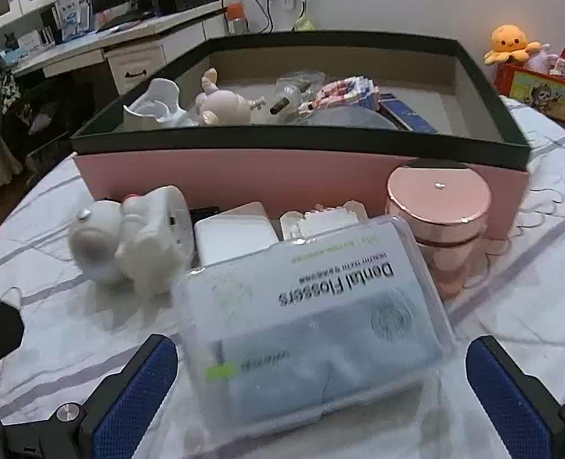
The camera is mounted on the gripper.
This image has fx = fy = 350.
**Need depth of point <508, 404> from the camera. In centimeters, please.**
Maybe 6.8 centimeters.

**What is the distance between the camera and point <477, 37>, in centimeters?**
The depth is 102.0 centimeters.

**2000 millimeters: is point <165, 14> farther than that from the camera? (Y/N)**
N

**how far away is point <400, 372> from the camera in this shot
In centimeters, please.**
It's roughly 10.1 centimeters from the lens.

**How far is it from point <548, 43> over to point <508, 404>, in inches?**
About 57.4 inches, straight-line.

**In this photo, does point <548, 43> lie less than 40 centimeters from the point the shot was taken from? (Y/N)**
N

